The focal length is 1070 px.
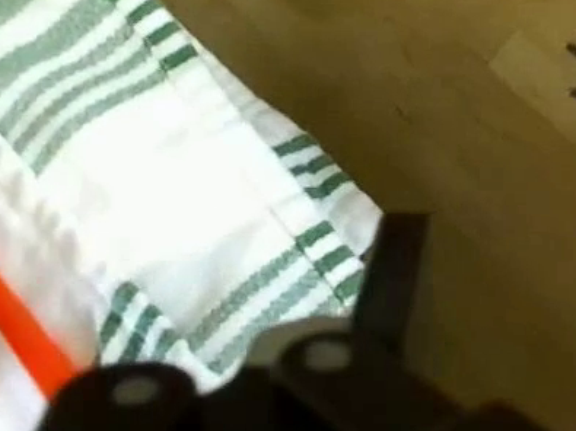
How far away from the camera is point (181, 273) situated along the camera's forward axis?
0.391 meters

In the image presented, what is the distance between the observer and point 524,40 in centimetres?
47.4

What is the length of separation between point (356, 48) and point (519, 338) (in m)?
0.162

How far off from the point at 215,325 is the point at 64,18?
5.35 inches

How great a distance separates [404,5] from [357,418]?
0.422 metres

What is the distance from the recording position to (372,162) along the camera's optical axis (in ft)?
1.750

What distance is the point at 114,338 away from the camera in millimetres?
402

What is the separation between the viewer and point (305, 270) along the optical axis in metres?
0.382

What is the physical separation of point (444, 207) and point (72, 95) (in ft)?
0.607

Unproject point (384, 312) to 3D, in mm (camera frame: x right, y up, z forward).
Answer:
(12, -12, 128)

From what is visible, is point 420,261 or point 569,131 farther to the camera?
point 569,131

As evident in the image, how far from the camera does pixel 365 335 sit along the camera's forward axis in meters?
0.122

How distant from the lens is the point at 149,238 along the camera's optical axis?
39.7 cm

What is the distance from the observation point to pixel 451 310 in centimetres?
52.2

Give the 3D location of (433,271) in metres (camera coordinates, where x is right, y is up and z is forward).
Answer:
(0.071, -0.028, 0.524)

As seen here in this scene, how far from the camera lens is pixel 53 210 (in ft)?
1.347

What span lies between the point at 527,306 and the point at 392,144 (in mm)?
103

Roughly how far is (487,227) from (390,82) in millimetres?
86

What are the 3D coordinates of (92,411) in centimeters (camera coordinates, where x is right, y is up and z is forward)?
(-1.8, -1.9, 11.1)
